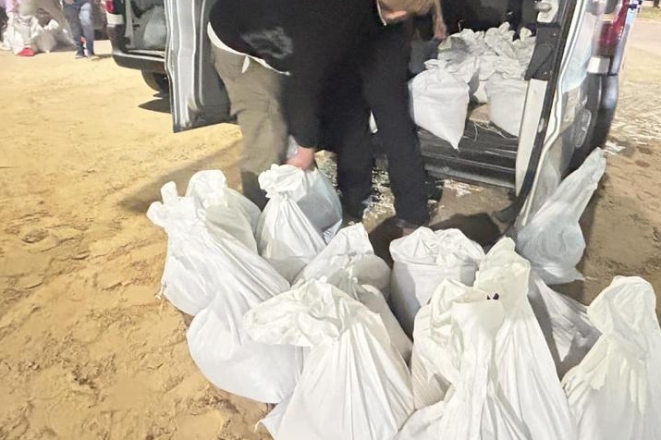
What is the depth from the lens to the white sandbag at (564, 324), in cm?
147.3
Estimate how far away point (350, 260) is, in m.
1.653
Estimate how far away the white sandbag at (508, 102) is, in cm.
295.1
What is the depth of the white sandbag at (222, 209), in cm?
185.4
